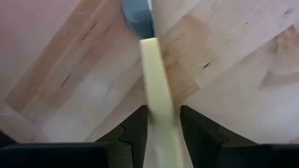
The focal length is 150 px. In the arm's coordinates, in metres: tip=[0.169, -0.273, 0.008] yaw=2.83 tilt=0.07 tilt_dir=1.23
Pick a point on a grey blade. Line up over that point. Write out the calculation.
Grey blade: pixel (138, 17)
Going straight down, the gripper lands at: (164, 111)
Offset right in the picture ≈ -0.017 m
Offset up in the picture ≈ 0.063 m
Picture right, in the arm's axes = (cos(yaw), sin(yaw)) = (cos(2.83), sin(2.83)) = (-0.952, 0.307)
Picture up, in the arm's axes = (-sin(yaw), cos(yaw)) = (-0.307, -0.952)
Move = offset right × picture right + offset up × picture up = -0.017 × (-0.952, 0.307) + 0.063 × (-0.307, -0.952) = (-0.003, -0.065) m
Goal = tip + move = (0.169, -0.273) + (-0.003, -0.065) = (0.166, -0.338) m
Distance to move = √((-0.003)² + (-0.065)²) = 0.065 m
Lined up before the move (within 0.02 m)? 0.065 ≥ 0.02, so no
